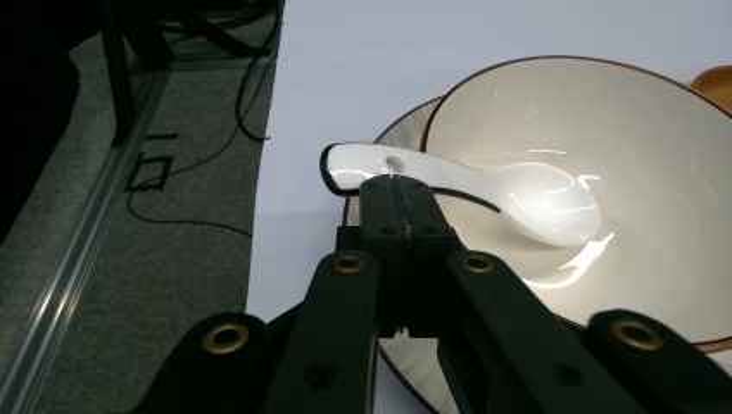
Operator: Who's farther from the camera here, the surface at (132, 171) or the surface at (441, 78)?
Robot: surface at (132, 171)
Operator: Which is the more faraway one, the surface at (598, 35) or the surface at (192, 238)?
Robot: surface at (192, 238)
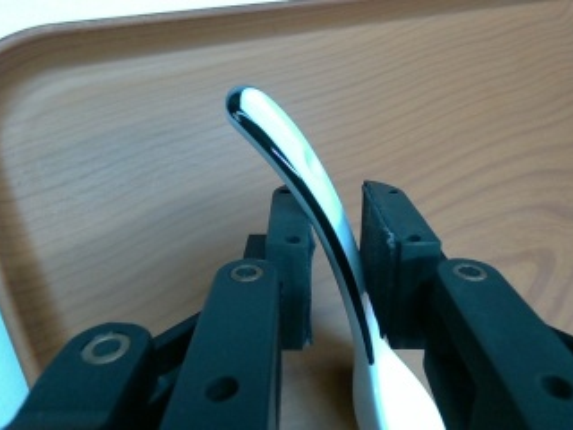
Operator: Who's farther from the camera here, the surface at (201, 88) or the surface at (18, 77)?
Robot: surface at (201, 88)
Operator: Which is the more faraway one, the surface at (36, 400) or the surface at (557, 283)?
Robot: surface at (557, 283)
